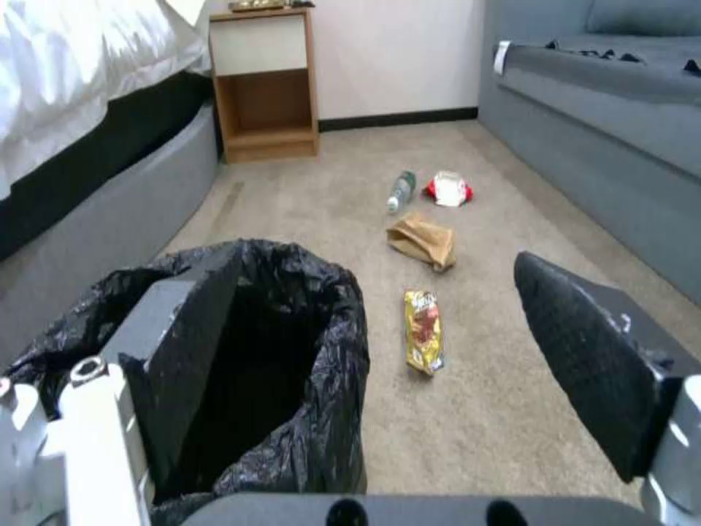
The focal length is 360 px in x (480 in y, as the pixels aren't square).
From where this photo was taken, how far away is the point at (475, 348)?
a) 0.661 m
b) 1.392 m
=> a)
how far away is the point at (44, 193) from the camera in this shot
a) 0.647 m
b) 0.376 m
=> a)
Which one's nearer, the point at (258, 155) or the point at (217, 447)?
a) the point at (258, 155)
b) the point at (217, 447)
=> b)
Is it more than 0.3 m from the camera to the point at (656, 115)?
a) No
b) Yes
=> b)
